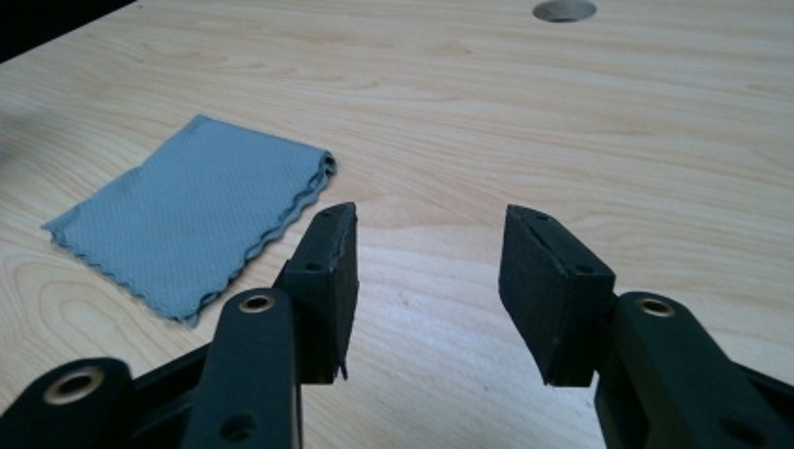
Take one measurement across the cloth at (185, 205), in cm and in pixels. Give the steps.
Actual span ≈ 11.7 cm
Endpoints: (114, 279), (258, 132)
Span in the image = sqrt((258 - 114)^2 + (279 - 132)^2) = 206 px
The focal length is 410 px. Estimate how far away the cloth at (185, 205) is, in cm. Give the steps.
Distance from the camera = focal length * actual span / span in the image = 410 * 11.7 / 206 = 23.3 cm
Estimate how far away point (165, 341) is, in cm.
17.4
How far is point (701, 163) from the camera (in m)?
0.20
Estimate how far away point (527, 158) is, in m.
0.22
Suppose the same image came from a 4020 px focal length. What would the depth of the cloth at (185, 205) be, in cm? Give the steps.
Distance from the camera = focal length * actual span / span in the image = 4020 * 11.7 / 206 = 228.3 cm
